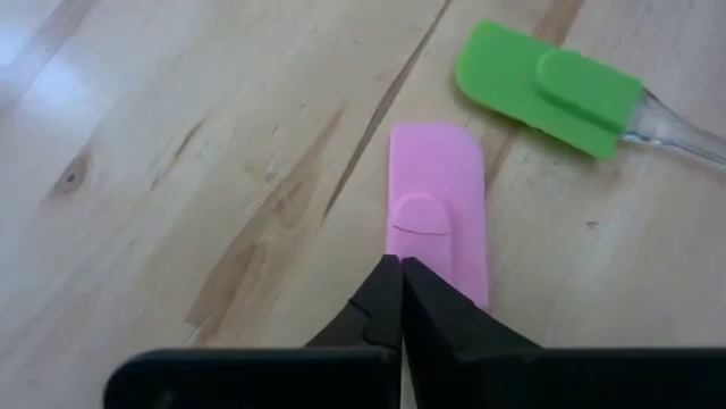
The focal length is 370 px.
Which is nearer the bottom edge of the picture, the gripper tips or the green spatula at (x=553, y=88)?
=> the gripper tips
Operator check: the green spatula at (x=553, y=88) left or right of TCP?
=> right
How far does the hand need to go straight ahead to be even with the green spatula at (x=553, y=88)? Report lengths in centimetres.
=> approx. 2.9 centimetres
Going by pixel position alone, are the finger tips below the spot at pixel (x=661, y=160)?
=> yes
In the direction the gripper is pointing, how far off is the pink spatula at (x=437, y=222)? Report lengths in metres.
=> approx. 0.008 metres
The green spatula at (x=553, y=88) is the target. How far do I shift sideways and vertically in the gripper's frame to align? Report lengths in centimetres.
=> 5.1 centimetres right and 5.1 centimetres up
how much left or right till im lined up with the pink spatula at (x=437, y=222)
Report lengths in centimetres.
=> 1.2 centimetres right
